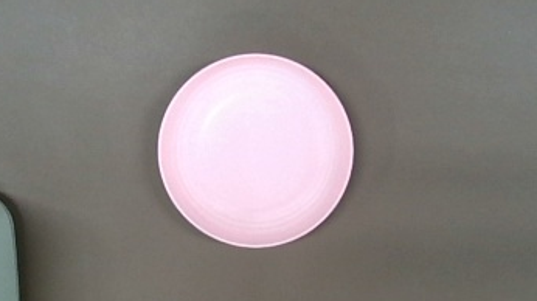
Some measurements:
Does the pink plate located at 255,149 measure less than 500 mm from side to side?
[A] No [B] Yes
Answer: [B] Yes
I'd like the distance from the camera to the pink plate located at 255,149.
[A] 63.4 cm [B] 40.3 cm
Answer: [A] 63.4 cm
